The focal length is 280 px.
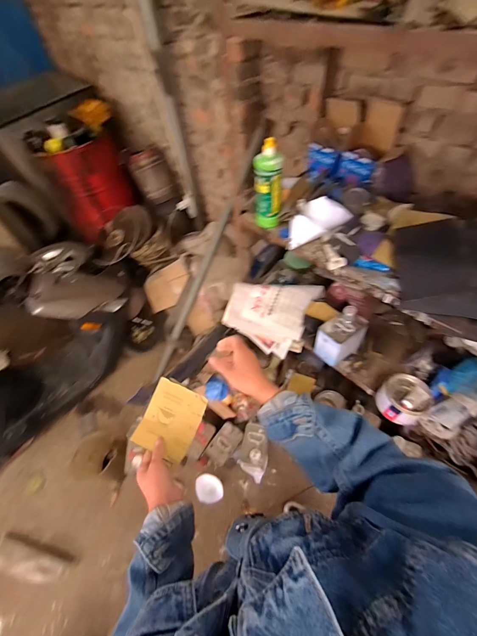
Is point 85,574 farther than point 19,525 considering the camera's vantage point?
No

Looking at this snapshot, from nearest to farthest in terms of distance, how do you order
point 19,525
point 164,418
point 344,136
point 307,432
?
point 307,432, point 164,418, point 344,136, point 19,525

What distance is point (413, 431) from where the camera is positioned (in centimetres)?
136.8

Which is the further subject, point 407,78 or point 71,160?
point 71,160

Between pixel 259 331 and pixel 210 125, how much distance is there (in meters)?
1.05

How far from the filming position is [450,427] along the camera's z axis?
36.83 inches

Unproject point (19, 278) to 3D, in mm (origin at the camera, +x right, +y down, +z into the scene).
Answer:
(-806, -146, 1036)

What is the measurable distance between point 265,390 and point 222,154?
139.0cm

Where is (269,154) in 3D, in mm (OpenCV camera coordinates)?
(87, -460, 792)

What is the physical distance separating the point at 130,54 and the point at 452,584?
2.35 m

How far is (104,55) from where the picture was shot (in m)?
1.89

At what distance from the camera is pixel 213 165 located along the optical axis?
1579mm

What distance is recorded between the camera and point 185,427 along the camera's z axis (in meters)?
0.57

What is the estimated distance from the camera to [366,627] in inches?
6.94

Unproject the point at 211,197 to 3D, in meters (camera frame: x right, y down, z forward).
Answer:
(-0.176, -0.772, 1.802)

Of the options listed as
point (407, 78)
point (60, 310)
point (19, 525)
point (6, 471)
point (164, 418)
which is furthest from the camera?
point (6, 471)

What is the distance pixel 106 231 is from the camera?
2.06 meters

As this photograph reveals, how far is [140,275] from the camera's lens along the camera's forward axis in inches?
88.17

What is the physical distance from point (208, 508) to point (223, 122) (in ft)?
5.91

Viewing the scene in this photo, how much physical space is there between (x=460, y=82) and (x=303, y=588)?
1.18 meters

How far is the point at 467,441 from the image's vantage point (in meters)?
0.93

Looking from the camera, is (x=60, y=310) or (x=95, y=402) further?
(x=95, y=402)

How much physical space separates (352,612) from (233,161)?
5.214 ft
